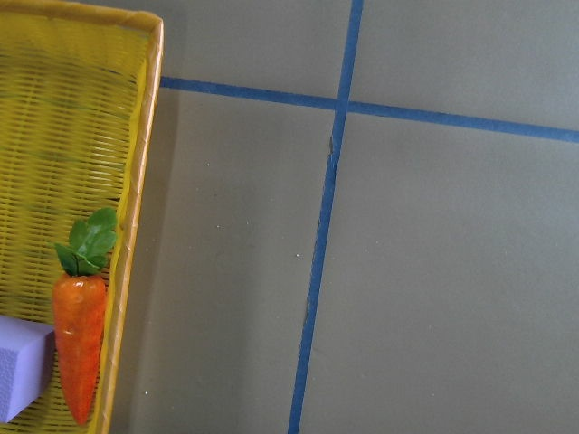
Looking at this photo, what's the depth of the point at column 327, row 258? Approx. 15.1 inches.
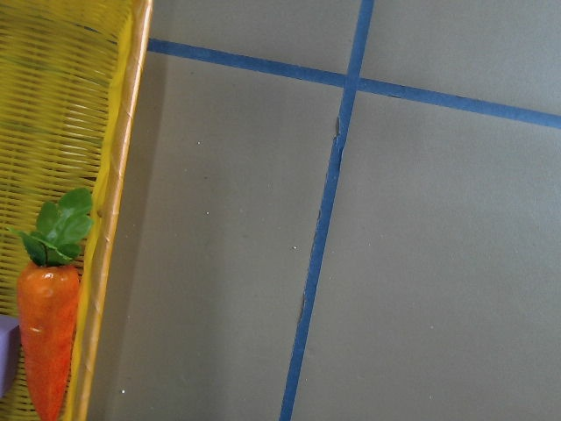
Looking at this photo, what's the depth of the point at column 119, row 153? Approx. 10.4 inches.
